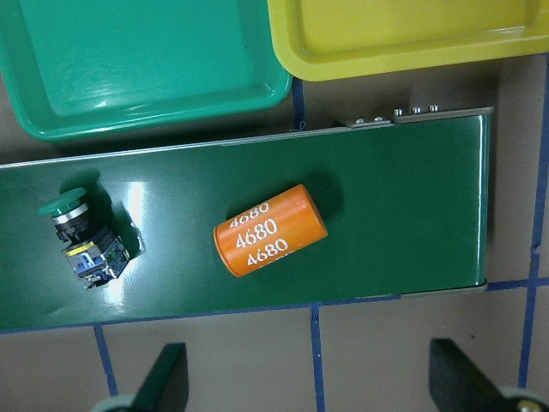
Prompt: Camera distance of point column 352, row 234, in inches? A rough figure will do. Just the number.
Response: 13

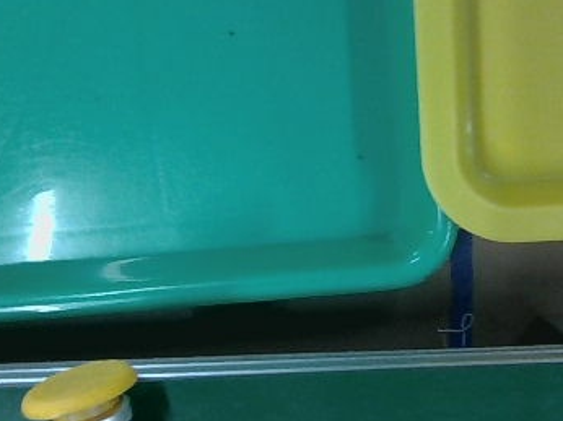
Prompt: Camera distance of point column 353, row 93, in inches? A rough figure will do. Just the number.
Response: 13

